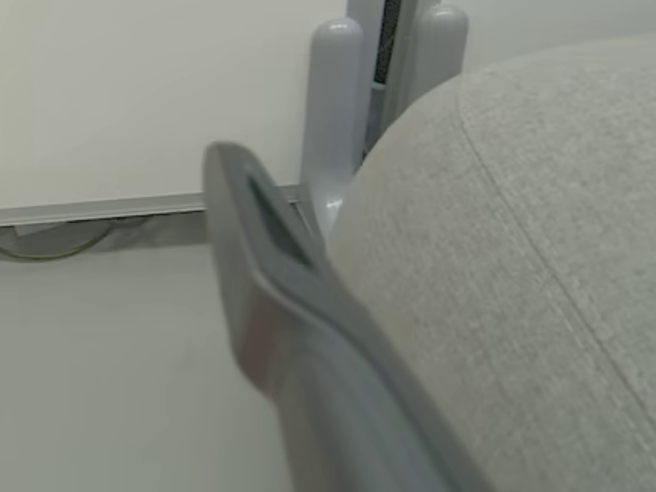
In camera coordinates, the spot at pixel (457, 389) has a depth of twenty-eight centimetres.
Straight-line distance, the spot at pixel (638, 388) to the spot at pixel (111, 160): forty-seven centimetres.
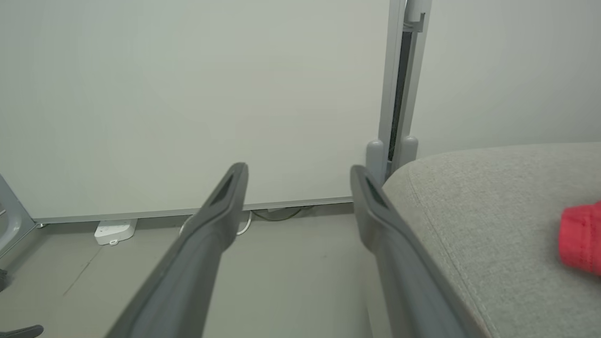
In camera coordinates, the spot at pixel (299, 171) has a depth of sixty-four centimetres.
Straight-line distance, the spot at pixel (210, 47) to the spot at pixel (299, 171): thirty-three centimetres.
